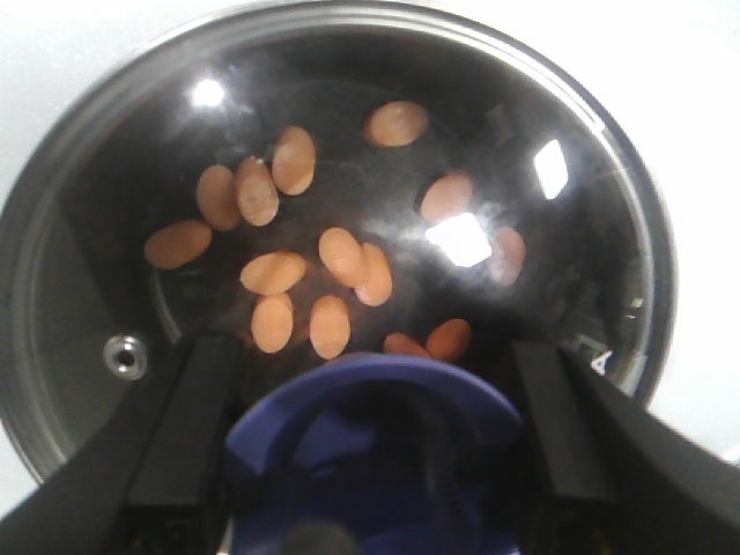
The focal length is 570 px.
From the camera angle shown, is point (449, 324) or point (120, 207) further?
point (449, 324)

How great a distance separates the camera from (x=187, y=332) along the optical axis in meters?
0.235

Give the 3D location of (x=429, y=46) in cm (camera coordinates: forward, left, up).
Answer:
(15.1, -1.6, 5.5)

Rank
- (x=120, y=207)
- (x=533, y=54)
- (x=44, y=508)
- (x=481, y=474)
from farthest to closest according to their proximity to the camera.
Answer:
(x=120, y=207), (x=533, y=54), (x=481, y=474), (x=44, y=508)

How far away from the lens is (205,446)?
0.081 m

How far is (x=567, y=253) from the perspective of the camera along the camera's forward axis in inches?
8.40

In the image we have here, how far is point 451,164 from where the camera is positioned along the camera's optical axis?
0.760ft

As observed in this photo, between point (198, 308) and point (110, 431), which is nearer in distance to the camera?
point (110, 431)

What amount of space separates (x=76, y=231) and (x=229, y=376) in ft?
0.309

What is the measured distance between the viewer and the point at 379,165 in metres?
0.232

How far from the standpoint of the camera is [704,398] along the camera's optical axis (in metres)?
0.283

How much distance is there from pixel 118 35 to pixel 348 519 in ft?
0.650

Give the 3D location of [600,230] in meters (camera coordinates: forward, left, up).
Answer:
(0.197, -0.079, 0.007)

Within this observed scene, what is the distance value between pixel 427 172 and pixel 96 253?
12.6 centimetres

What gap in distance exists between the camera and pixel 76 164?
0.144 metres

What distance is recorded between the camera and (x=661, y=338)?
0.655ft

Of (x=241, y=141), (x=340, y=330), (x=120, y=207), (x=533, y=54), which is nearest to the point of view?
(x=533, y=54)

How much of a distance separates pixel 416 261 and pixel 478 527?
0.152 m

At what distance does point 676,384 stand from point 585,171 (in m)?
0.150

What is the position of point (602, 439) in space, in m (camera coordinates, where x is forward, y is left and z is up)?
(0.085, -0.035, -0.028)

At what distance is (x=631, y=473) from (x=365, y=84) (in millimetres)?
171

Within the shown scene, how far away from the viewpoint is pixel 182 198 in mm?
223

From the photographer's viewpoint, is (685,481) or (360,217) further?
(360,217)
